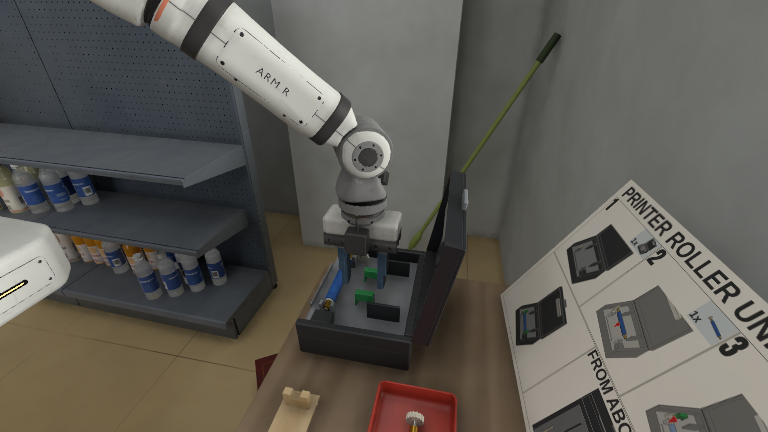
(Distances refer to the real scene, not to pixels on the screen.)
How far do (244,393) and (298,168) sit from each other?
1.102 metres

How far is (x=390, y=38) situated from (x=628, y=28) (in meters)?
0.945

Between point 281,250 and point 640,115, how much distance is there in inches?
73.60

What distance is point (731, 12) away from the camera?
0.488 meters

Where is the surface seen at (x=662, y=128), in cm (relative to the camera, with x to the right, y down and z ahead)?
(49.3, -15.5, 61.9)

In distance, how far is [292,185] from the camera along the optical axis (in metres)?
2.368

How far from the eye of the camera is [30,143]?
1410mm

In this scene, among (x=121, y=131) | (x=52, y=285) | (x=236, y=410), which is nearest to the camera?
(x=52, y=285)

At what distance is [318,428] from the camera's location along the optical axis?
0.471 meters

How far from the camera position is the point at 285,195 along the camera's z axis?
2421 mm

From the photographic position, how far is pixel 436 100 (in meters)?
1.588

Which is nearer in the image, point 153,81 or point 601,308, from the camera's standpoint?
point 601,308

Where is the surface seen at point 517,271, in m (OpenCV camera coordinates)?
(0.619, 0.257, 1.619)

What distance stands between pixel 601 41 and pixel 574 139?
0.265m

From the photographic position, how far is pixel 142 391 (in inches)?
52.69

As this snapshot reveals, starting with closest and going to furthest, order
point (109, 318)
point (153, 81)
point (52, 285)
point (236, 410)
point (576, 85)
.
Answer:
1. point (52, 285)
2. point (576, 85)
3. point (236, 410)
4. point (153, 81)
5. point (109, 318)

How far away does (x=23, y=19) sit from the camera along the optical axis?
135.6 centimetres

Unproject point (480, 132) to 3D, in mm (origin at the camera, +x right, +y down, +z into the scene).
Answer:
(537, -464, 1944)

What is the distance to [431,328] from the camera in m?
0.484

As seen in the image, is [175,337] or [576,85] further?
[175,337]

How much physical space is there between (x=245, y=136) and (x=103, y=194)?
0.864 meters

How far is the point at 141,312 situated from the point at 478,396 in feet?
5.517

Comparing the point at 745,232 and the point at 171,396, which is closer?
the point at 745,232
